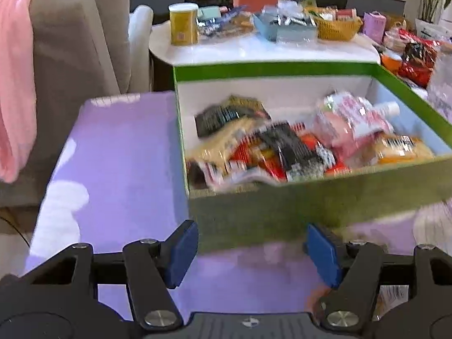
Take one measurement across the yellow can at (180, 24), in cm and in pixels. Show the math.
True span ≈ 7.8 cm
Endpoints: (170, 25), (197, 23)
Apparent span = √((197 − 170)² + (25 − 23)²) = 27 px
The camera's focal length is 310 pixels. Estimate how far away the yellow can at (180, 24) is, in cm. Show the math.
Depth = focal length × true span ÷ apparent span = 310 × 7.8 ÷ 27 = 89.6 cm
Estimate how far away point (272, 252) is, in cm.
23.9
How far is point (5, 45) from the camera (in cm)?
29.6
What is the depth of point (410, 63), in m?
0.941
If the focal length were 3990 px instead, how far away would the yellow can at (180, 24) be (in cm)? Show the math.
Depth = focal length × true span ÷ apparent span = 3990 × 7.8 ÷ 27 = 1152.7 cm
